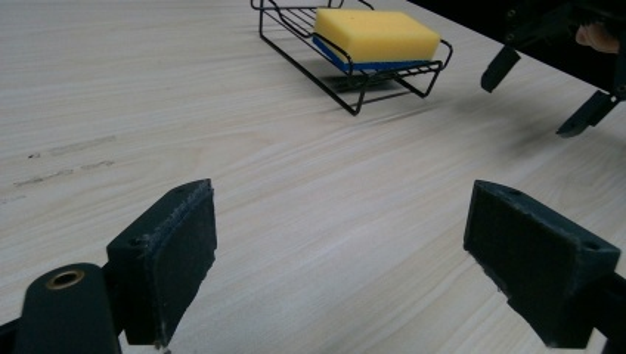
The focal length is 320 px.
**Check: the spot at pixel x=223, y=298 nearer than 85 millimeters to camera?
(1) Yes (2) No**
2

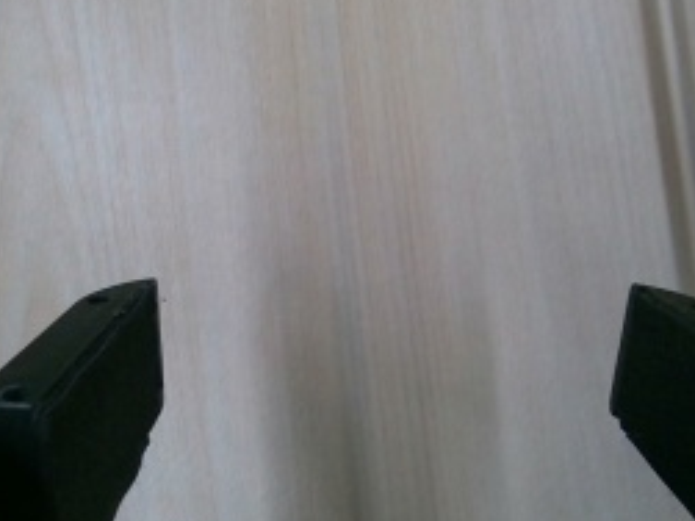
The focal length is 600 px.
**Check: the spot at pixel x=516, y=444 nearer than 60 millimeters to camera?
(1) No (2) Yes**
1

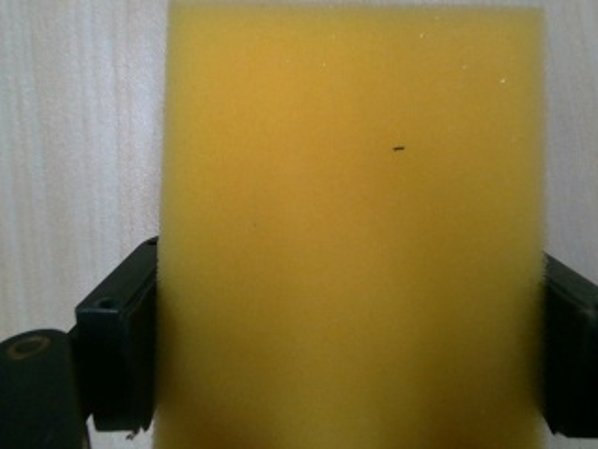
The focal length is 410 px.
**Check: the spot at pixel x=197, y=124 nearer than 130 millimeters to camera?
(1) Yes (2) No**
1

